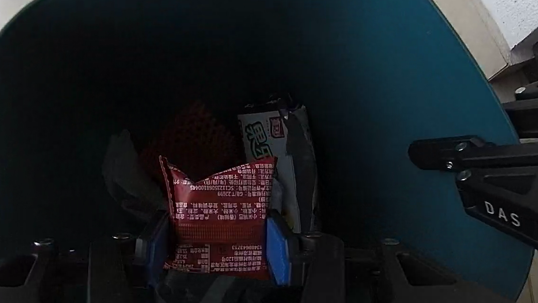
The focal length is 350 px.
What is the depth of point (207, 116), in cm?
32.0
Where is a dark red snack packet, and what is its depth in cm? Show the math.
Location: (220, 201)
Opposite edges: (216, 272), (217, 172)
Span in the image = √((217 − 216)² + (272 − 172)²) = 100 px
True span ≈ 4.0 cm
Depth = focal length × true span / span in the image = 350 × 4.0 / 100 = 14.0 cm
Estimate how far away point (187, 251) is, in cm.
13.4
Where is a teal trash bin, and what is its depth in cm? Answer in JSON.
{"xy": [386, 18], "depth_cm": 18.5}
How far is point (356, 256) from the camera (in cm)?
9.1
